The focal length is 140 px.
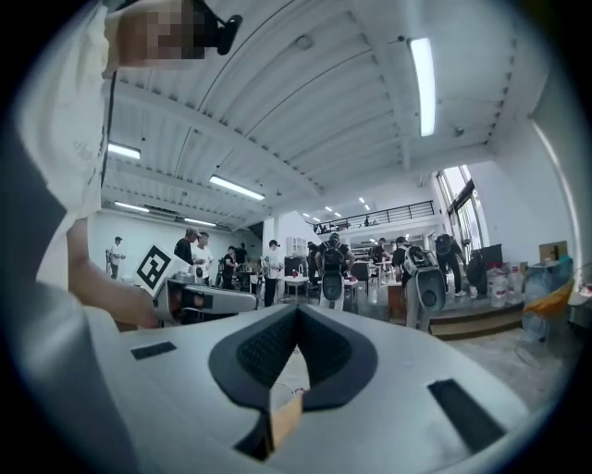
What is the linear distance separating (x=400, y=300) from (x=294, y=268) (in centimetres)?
268.2

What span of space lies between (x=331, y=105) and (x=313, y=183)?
6.316 ft

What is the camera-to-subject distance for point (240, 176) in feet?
9.28

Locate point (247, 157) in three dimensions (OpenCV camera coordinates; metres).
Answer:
(-0.890, -1.321, 2.292)

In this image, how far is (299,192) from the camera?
3.66 metres

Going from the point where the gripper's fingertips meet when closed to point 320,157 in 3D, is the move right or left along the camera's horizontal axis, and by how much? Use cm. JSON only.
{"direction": "right", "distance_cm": 45.4}

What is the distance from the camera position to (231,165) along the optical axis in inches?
96.42

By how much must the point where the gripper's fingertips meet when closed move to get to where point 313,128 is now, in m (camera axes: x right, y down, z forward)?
(0.250, -1.521, 1.622)

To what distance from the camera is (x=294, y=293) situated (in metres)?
3.73

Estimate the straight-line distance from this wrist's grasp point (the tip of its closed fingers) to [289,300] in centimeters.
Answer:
373.7

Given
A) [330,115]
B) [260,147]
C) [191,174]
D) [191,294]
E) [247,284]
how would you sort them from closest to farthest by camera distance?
[191,294], [330,115], [260,147], [191,174], [247,284]

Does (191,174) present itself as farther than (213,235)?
No

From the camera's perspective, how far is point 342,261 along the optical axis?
227.0cm

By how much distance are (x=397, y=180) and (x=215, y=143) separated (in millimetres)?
3453

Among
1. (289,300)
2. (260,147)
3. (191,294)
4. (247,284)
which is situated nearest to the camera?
(191,294)

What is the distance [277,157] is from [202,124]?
132.0 cm

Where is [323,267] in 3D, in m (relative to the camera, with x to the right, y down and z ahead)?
(0.484, 0.660, 2.404)

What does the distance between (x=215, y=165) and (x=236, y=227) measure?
10.129 ft

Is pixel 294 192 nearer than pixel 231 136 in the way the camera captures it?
No

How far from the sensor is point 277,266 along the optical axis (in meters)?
3.37

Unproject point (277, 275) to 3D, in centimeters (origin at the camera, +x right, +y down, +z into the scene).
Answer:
(-45.5, 113.0, 334.5)

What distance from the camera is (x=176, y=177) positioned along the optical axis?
2.48 meters

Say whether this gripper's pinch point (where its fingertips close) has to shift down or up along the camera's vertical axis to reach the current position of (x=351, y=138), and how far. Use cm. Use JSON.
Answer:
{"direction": "up", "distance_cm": 150.4}

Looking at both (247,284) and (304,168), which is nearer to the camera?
(304,168)

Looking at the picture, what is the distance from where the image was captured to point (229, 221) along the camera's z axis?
4.91m

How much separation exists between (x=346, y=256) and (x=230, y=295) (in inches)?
94.44

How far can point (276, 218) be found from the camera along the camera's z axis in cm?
445.1
